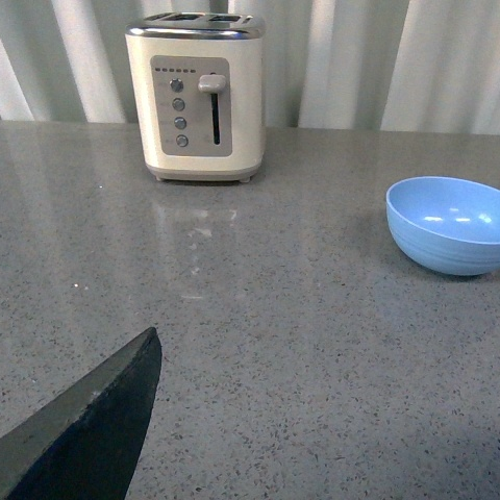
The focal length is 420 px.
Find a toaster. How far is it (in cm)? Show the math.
Pixel: (199, 94)
Edge pixels: (135, 98), (262, 96)
Size in pixels = √((262 − 135)² + (98 − 96)²) = 127 px
Actual size ≈ 14.6 cm
Depth = focal length × actual size / size in pixels = 420 × 14.6 / 127 = 48.3 cm
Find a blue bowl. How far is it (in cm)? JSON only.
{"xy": [460, 222], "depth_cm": 44.1}
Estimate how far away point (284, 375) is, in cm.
28.0
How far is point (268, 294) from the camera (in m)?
0.355
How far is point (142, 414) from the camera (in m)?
0.090
